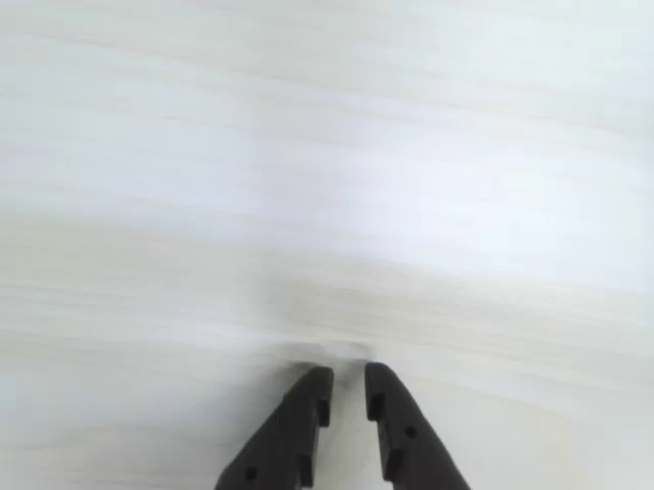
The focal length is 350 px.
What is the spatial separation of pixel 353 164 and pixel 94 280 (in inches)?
3.54

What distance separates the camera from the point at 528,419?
115mm

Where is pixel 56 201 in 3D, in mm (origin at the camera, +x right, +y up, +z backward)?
(-76, 21, -112)

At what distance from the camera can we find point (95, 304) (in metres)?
0.112

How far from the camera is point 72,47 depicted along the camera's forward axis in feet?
0.366

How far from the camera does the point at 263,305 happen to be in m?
0.113

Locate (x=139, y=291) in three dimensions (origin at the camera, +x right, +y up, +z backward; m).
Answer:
(-0.050, -0.007, -0.113)

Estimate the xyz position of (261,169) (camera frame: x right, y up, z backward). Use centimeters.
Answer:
(-1.2, 3.1, -11.3)

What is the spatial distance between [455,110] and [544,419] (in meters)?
0.104

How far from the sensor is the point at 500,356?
11.5cm

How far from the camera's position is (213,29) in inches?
4.42

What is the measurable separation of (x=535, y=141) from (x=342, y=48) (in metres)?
0.069

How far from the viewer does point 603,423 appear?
0.379 feet

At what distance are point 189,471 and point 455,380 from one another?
0.090 metres

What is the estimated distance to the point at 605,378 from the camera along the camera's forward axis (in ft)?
0.378

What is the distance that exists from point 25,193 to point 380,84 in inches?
4.63

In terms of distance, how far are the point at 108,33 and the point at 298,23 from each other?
0.060 m

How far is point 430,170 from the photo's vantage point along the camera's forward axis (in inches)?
4.48
